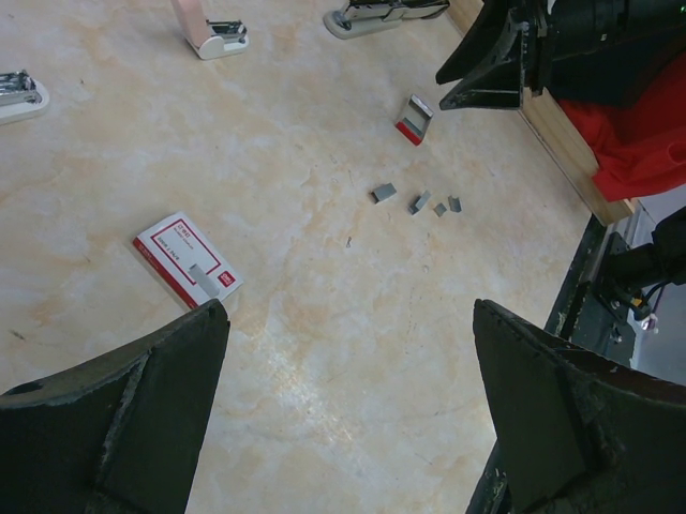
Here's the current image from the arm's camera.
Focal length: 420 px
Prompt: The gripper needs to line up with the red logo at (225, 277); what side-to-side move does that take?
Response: 8.8 centimeters to the left, approximately.

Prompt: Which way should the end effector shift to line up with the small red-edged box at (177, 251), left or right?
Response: The small red-edged box at (177, 251)? left.

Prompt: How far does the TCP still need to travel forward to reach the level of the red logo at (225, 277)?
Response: The red logo at (225, 277): 9.7 centimeters.

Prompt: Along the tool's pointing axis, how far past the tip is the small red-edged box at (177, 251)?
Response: Still 10.3 centimeters.

